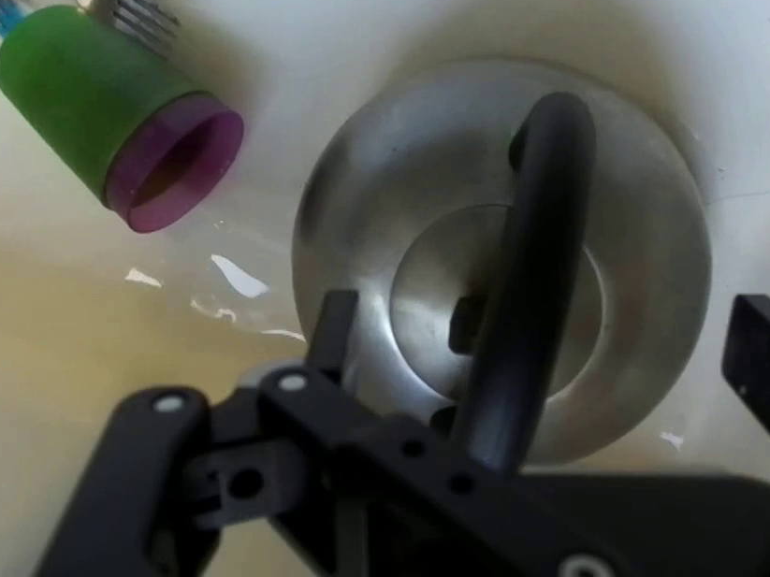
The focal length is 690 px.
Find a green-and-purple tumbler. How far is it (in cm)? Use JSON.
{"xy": [141, 134], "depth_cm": 31.1}
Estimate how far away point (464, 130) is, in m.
0.268
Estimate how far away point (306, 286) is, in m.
0.302
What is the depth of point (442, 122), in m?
0.275
